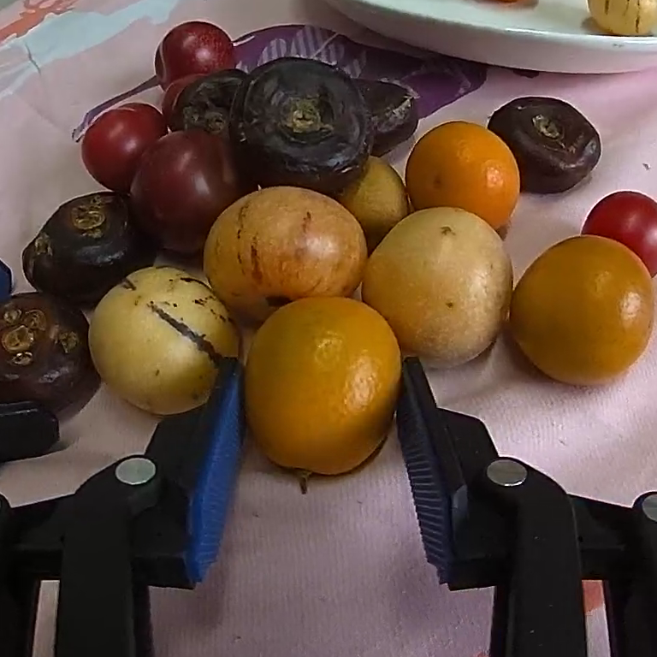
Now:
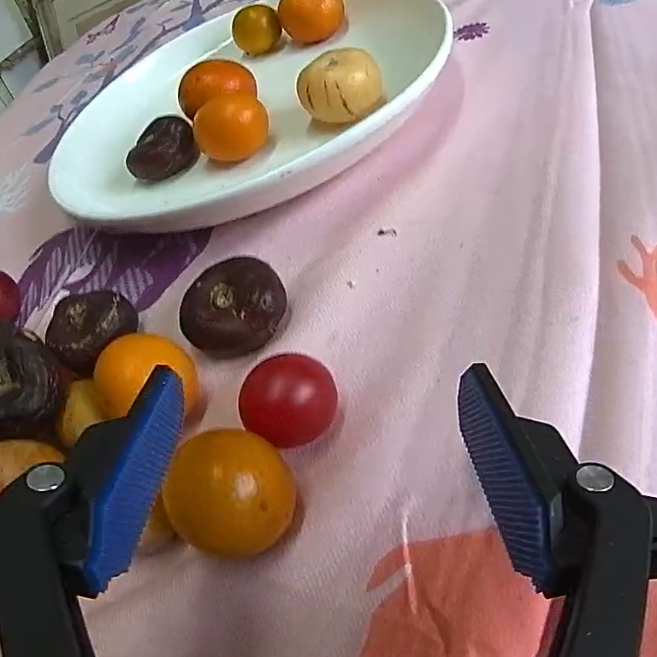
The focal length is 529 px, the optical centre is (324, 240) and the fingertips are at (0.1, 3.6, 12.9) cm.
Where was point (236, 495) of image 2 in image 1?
[625, 309]
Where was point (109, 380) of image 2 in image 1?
[440, 158]
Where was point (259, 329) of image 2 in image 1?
[579, 171]
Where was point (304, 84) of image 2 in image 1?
out of view
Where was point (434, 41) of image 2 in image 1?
out of view
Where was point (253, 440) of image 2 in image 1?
[633, 258]
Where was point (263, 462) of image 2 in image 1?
[645, 281]
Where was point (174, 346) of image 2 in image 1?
[505, 151]
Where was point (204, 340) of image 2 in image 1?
[520, 161]
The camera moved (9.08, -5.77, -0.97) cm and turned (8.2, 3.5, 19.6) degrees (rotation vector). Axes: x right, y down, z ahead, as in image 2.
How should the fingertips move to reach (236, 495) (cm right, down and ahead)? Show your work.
In image 1: (625, 309)
Lens distortion: too large to triangulate
Estimated depth ≈ 12.1 cm
Right of the camera ≈ -2.2 cm
Down from the camera ≈ 6.4 cm
From the fingertips = (right, down, depth) - fingertips = (-2.2, 6.4, 12.1) - (0.1, 3.6, 12.9) = (-2.3, 2.8, -0.8) cm
Would the fingertips close on that exact spot? no
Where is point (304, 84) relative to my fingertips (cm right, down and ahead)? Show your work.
In image 1: out of view, so can't triangulate
Estimated depth ≈ 25.3 cm
Right of the camera ≈ -1.0 cm
Down from the camera ≈ -7.7 cm
From the fingertips = (right, down, depth) - fingertips = (-1.0, -7.7, 25.3) - (0.1, 3.6, 12.9) = (-1.1, -11.3, 12.4) cm
Would the fingertips close on that exact spot? no
